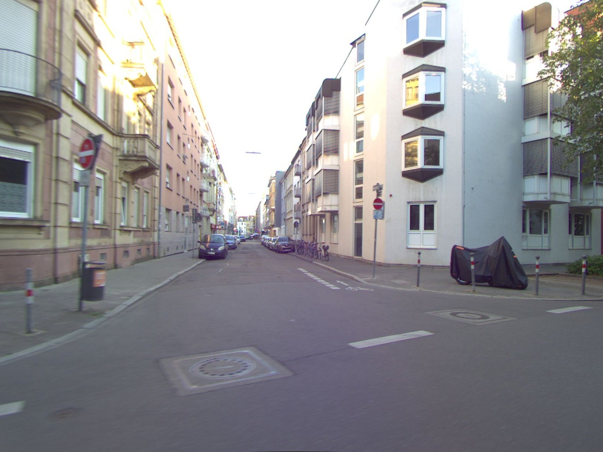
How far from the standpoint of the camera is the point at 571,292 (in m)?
10.2

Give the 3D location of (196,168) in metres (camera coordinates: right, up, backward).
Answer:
(-11.07, 5.84, -38.90)

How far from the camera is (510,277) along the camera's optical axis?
36.5ft

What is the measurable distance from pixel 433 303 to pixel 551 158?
48.7 ft

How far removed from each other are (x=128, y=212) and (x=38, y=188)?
6.91 metres

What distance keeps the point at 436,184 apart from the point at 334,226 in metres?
11.5

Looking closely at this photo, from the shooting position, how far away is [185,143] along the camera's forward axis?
104 ft

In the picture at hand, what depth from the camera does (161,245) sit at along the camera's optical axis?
23.0 meters

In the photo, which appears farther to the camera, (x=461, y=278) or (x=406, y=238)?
(x=406, y=238)

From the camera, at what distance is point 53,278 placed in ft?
32.2

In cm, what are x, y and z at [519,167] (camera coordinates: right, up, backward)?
(1119, 290, -1924)

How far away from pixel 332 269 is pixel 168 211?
13826 mm

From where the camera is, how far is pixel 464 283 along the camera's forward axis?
457 inches

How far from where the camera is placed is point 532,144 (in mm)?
18693

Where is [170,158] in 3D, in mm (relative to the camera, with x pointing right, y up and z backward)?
(-8991, 4442, -25272)

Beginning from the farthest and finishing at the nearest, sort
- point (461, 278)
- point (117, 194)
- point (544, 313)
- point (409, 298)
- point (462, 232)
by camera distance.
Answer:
1. point (462, 232)
2. point (117, 194)
3. point (461, 278)
4. point (409, 298)
5. point (544, 313)

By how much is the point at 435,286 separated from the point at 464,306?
3229 mm

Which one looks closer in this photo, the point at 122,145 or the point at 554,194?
the point at 122,145

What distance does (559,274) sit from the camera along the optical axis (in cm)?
1522

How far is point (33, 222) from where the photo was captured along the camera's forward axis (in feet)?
30.5

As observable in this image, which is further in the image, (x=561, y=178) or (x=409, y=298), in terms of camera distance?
(x=561, y=178)

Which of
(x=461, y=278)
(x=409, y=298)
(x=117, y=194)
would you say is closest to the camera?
(x=409, y=298)

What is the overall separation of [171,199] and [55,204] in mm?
16007
